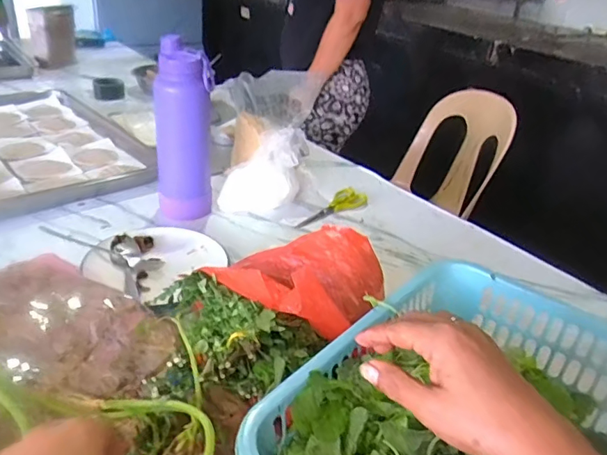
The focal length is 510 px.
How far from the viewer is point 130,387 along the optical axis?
1.655 ft

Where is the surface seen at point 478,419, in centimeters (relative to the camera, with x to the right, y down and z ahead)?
(10.4, 11.4, 30.5)

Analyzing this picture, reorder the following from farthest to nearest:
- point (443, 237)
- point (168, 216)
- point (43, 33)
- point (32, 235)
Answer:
point (43, 33), point (443, 237), point (168, 216), point (32, 235)

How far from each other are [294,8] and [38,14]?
90.6 cm

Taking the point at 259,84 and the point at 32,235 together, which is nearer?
the point at 32,235

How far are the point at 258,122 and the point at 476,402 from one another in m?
0.796

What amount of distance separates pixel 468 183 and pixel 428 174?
0.183 meters

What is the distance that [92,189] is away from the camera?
1006mm

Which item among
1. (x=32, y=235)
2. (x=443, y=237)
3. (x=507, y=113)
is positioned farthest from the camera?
(x=507, y=113)

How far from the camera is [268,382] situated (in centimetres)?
47.7

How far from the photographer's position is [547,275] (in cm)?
87.7

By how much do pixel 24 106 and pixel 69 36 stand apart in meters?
0.655

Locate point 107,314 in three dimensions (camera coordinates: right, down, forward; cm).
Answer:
(-21.2, 9.4, 55.6)

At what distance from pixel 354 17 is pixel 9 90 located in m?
1.061

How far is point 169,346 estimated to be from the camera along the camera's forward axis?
53.2 cm

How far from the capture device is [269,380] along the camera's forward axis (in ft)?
1.569

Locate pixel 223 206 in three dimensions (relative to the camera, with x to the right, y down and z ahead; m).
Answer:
(-0.155, -0.041, 1.001)

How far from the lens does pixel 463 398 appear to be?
0.312 metres

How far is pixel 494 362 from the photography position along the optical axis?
1.078 feet

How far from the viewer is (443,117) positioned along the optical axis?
1740 millimetres

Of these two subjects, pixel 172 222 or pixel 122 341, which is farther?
pixel 172 222

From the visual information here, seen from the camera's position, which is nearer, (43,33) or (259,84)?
(259,84)

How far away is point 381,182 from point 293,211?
0.241 metres
